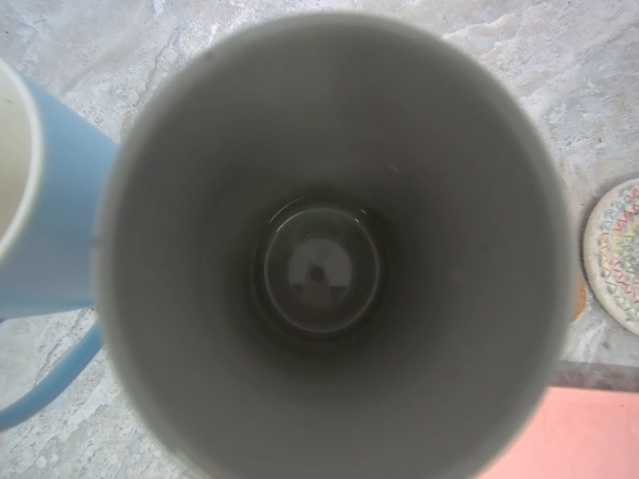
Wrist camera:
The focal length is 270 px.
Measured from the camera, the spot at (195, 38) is 221 mm away.
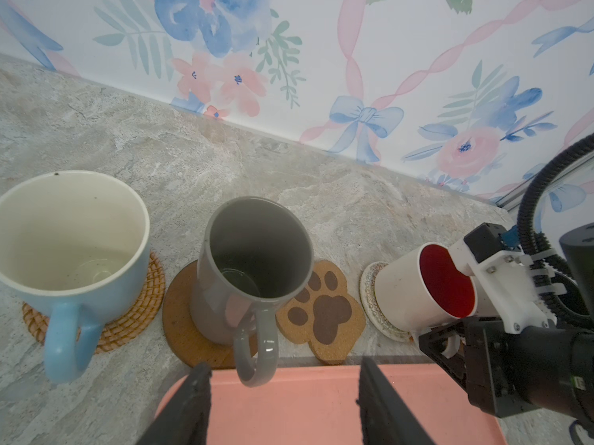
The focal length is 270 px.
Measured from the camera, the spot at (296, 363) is 279 mm away.
